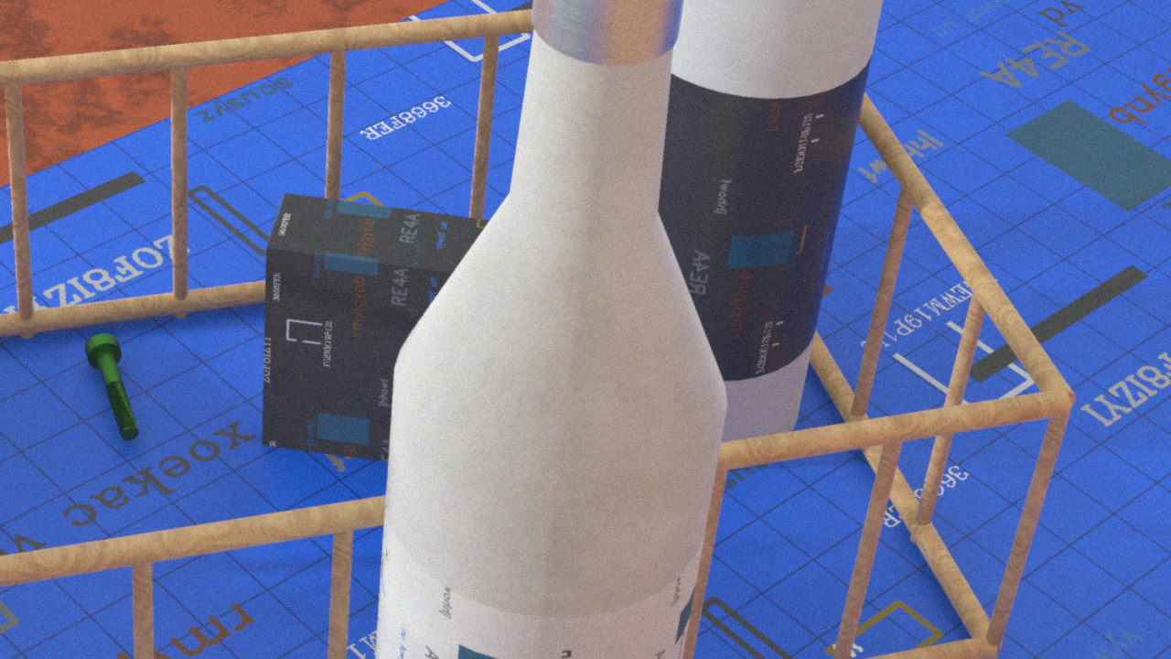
So how far away from us is the bolt at 106,361 in this picture, in millimetres? 826 millimetres.
What distance is the box at 347,316 from the camera at, in millimetres? 776 millimetres.
Need to know if pixel 295,402 is further from the camera than pixel 608,61. Reply YES or NO. YES.
Is the camera more than 2000 millimetres away from pixel 874,517? Reply YES or NO. NO.
Find which of pixel 906,514 and pixel 794,456 lies farther from the camera. Pixel 906,514.
How far back from the lens is pixel 699,145, in millimetres? 744 millimetres.
